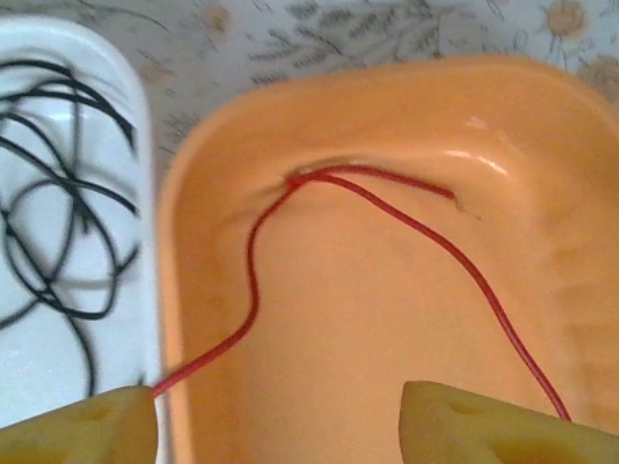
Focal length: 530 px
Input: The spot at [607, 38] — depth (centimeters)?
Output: The spot at [607, 38] is at a depth of 25.8 centimetres.
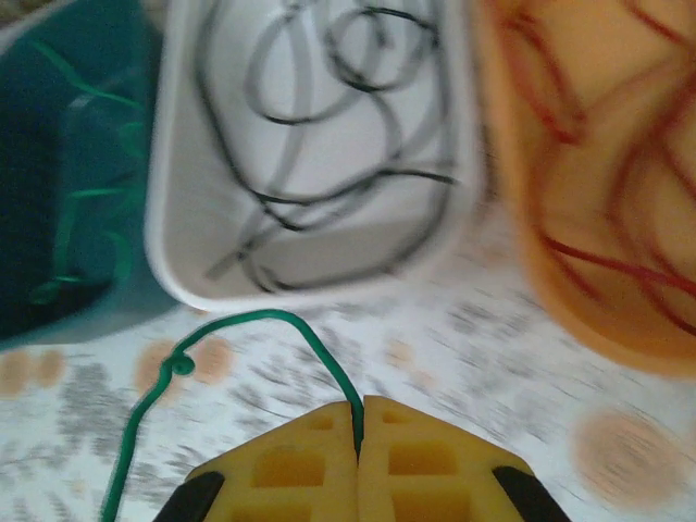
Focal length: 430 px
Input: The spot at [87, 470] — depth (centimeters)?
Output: The spot at [87, 470] is at a depth of 27.6 centimetres.
